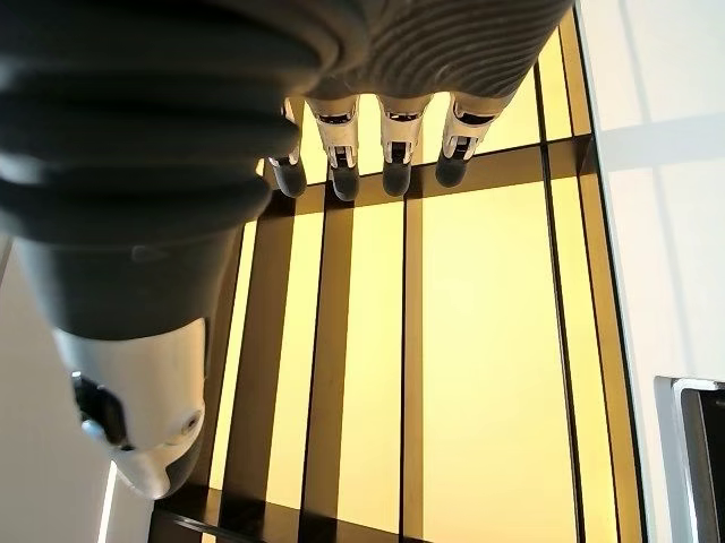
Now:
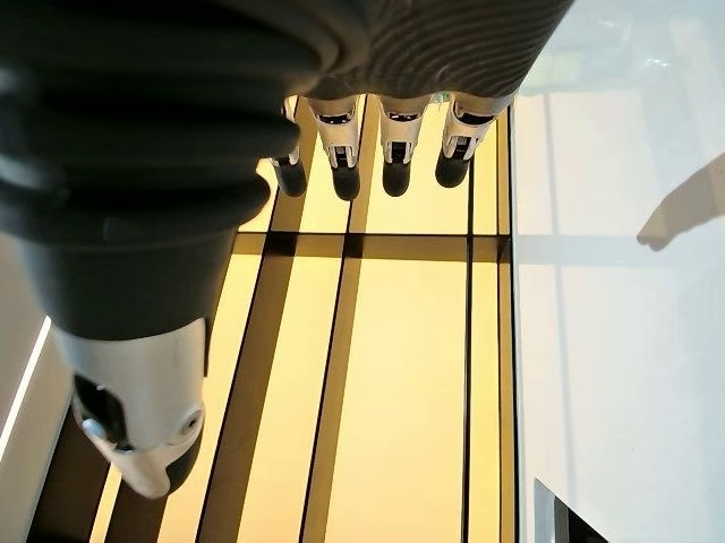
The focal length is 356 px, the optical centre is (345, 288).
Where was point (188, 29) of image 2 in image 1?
on the gripper
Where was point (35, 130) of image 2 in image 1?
on the gripper
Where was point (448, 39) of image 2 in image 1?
on the gripper
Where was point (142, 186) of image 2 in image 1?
on the gripper
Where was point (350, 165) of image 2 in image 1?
on the gripper
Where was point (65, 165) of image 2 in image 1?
on the gripper
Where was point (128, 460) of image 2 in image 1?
on the gripper
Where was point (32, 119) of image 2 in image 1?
on the gripper
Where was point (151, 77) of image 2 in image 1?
on the gripper
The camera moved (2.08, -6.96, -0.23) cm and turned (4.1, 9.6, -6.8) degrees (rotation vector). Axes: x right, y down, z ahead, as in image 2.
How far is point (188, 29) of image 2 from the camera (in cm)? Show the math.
Same point in image 1: it moves with the camera, so can't triangulate
Depth by eye ≈ 4.9 cm
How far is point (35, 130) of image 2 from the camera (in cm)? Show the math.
Same point in image 1: it moves with the camera, so can't triangulate
Depth by eye ≈ 5.0 cm
